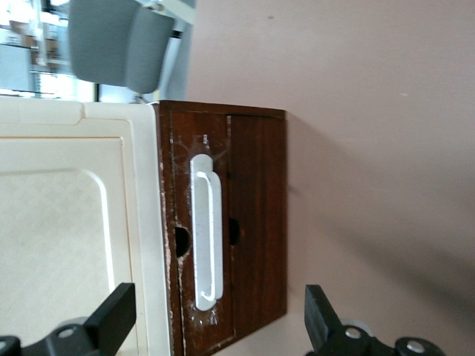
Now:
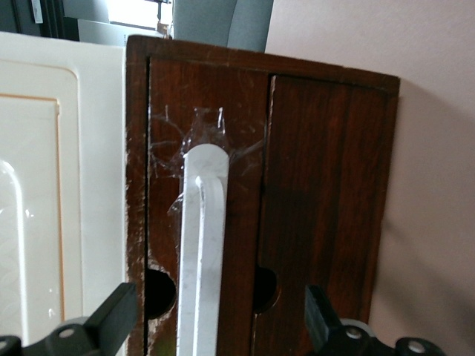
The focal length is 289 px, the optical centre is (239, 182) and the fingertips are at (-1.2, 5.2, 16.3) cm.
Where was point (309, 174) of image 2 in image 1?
[250, 165]
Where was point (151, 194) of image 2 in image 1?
[176, 184]
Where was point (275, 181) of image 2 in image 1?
[235, 170]
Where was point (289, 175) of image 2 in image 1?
[240, 166]
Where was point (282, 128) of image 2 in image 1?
[235, 142]
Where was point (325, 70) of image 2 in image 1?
[251, 110]
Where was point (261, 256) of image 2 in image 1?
[232, 213]
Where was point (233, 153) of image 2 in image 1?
[213, 158]
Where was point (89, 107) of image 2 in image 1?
[138, 140]
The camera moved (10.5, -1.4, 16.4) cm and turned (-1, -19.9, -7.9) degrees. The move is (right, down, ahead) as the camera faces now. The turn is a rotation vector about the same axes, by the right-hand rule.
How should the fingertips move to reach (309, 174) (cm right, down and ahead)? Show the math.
In image 1: (250, 165)
Lens distortion: small
With the camera's turn undone = (250, 165) rotated by (1, 19.9, 7.9) degrees = (359, 168)
Parallax in x = 359 - 309 = 50 px
Pixels from centre = 359 - 239 = 120 px
Depth = (focal length * move right - pixels from centre * move ahead) / parallax = (289 * 10.5 - 120 * 16.4) / 50 = (3034.5 - 1968) / 50 = 1066.5 / 50 = 21.3 cm
Right of the camera = (x - centre x) * depth / focal length = (309 - 239) * 21.3 / 289 = 5.2 cm
Down from the camera = (y - centre y) * depth / focal length = (174 - 182) * 21.3 / 289 = -0.6 cm
Offset = (right, down, depth) - fingertips = (5.2, -0.6, 21.3) - (-1.2, 5.2, 16.3) = (6.4, -5.8, 5.0) cm
Between the fingers? no
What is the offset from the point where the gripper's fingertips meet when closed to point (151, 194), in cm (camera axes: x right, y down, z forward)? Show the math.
In image 1: (176, 184)
Lens distortion: small
With the camera's turn undone = (176, 184) rotated by (1, 19.9, 7.9) degrees = (278, 177)
Parallax in x = 278 - 151 = 127 px
Pixels from centre = 278 - 239 = 39 px
Depth = (focal length * move right - pixels from centre * move ahead) / parallax = (289 * 10.5 - 39 * 16.4) / 127 = (3034.5 - 639.6) / 127 = 2394.9 / 127 = 18.9 cm
Right of the camera = (x - centre x) * depth / focal length = (151 - 239) * 18.9 / 289 = -5.8 cm
Down from the camera = (y - centre y) * depth / focal length = (194 - 182) * 18.9 / 289 = 0.8 cm
Offset = (right, down, depth) - fingertips = (-5.8, 0.8, 18.9) - (-1.2, 5.2, 16.3) = (-4.6, -4.4, 2.6) cm
Between the fingers? no
